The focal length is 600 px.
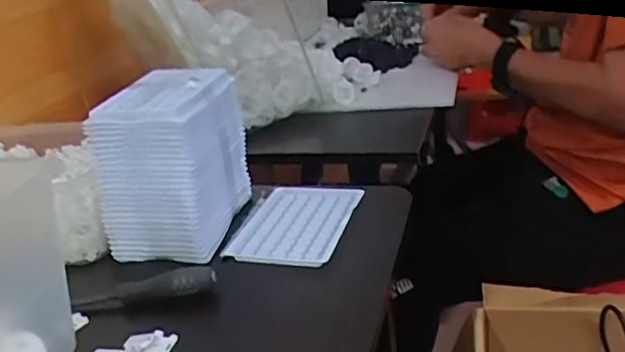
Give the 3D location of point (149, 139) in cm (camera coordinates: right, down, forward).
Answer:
(-13.4, -3.0, 48.8)

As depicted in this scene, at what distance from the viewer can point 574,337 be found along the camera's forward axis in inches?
26.29

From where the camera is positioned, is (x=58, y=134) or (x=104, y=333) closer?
(x=104, y=333)

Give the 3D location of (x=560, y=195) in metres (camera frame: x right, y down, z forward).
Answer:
(0.390, 0.030, 0.934)

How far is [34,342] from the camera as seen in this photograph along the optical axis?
1.383 ft

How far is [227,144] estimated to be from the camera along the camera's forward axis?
1.815ft

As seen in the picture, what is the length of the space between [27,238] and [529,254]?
2.805ft

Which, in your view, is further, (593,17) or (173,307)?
(593,17)

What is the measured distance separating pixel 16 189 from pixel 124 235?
0.438 feet

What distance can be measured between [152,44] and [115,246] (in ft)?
0.987

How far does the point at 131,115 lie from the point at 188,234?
0.366 feet

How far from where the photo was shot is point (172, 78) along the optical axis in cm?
55.4

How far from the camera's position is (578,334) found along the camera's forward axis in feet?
2.186

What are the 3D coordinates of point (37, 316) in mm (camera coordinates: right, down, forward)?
(-205, 105, 444)

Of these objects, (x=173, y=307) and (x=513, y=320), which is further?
(x=513, y=320)

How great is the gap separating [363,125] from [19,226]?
0.542m

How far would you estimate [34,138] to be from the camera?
0.654 m

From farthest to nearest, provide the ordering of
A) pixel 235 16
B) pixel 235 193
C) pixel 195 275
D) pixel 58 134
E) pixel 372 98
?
pixel 372 98 > pixel 235 16 > pixel 58 134 > pixel 235 193 > pixel 195 275

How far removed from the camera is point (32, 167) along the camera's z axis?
1.346ft

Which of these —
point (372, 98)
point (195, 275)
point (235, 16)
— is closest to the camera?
point (195, 275)

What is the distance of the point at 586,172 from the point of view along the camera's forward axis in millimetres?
828

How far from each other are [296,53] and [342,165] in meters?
0.154

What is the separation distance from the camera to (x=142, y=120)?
0.484 meters
